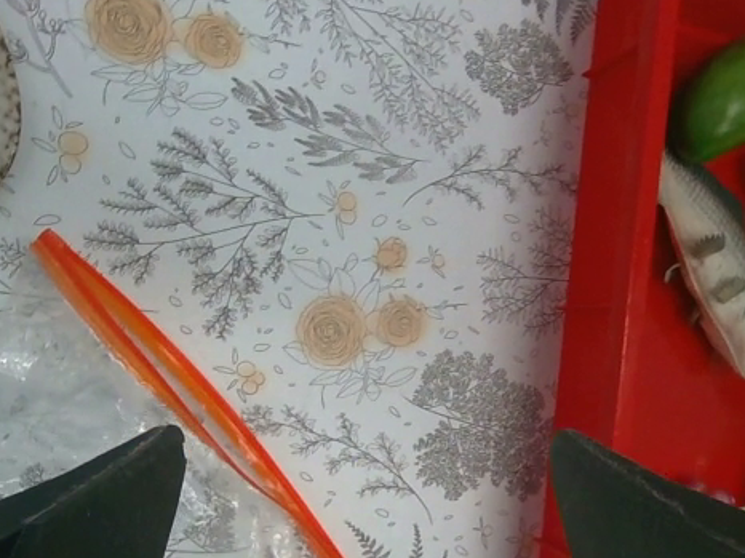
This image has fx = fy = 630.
Nudging the silver fish so it sits further from the image's vertical centre line means moving it which way, right or left?

Right

If the gripper sweeps from the far left of the camera view to the far right, does it pass the silver fish after or before passing its current position?

After

